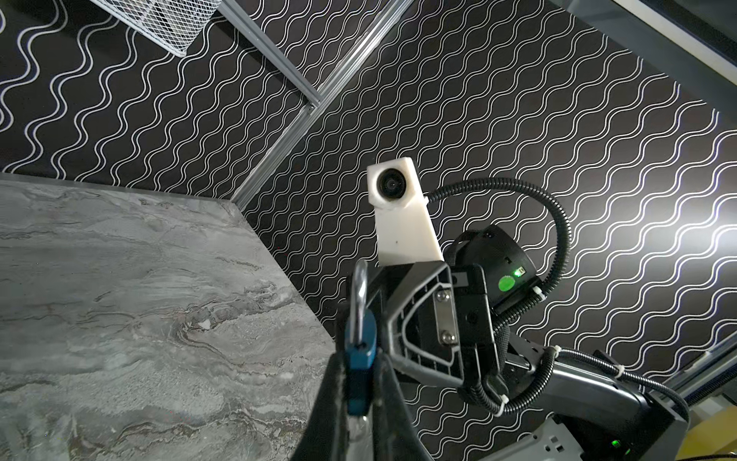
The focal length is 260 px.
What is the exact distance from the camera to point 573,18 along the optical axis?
571 millimetres

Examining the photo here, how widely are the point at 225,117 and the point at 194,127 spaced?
0.072 meters

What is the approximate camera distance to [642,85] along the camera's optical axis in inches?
20.70

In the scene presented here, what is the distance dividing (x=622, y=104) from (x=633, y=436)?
0.561 metres

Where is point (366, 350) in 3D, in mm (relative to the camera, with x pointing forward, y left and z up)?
(85, -1, -41)

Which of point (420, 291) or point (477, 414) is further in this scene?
point (477, 414)

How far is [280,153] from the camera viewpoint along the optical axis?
805 mm

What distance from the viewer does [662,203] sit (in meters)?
0.509

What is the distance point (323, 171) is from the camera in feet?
2.527

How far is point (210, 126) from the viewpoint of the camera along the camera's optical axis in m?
0.601

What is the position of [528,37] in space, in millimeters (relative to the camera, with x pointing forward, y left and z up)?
(598, -387, 387)

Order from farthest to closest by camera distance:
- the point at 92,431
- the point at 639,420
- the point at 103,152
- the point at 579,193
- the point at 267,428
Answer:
the point at 579,193, the point at 103,152, the point at 267,428, the point at 639,420, the point at 92,431

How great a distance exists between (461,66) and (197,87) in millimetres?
606

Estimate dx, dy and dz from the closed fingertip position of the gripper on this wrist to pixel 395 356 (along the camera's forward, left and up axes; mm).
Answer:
(14, -15, -4)

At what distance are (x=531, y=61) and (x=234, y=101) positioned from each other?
693 mm

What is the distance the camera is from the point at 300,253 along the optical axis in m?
0.788

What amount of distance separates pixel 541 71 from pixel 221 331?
840 mm

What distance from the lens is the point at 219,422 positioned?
36.5 centimetres

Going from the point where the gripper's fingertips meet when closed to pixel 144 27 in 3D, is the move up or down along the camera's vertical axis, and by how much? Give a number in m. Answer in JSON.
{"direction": "up", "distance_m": 0.249}

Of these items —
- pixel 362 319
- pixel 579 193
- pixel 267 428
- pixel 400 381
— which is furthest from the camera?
pixel 579 193

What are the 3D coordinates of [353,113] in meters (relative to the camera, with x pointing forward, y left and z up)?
(0.744, 0.026, 0.277)

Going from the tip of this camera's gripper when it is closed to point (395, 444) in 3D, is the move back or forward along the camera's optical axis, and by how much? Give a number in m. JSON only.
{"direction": "back", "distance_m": 0.038}

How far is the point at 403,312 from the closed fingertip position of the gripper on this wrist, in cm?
3.4

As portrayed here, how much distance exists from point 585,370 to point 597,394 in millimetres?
26

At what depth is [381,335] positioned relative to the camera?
0.106m

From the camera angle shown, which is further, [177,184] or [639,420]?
[177,184]
